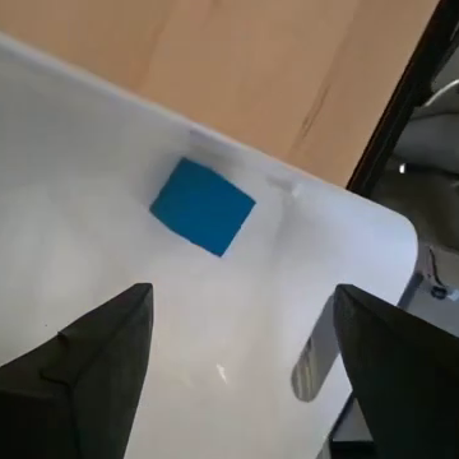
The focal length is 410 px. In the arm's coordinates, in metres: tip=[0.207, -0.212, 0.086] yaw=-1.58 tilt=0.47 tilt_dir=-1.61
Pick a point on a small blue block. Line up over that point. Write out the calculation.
Small blue block: at (203, 208)
Where the gripper would land: (140, 208)
Offset right in the image ≈ 0.022 m
Offset up in the image ≈ 0.003 m
Image right, in the arm's axes = (cos(yaw), sin(yaw)) = (cos(-1.58), sin(-1.58)) = (-0.009, -1.000)
Image up, in the arm's axes = (-sin(yaw), cos(yaw)) = (1.000, -0.009)
Move = offset right × image right + offset up × image up = 0.022 × (-0.009, -1.000) + 0.003 × (1.000, -0.009) = (0.003, -0.022) m
Goal = tip + move = (0.207, -0.212) + (0.003, -0.022) = (0.210, -0.234) m
Length of the move = √(0.003² + (-0.022)²) = 0.022 m
Already lined up (within 0.02 m)? 0.022 ≥ 0.02, so no
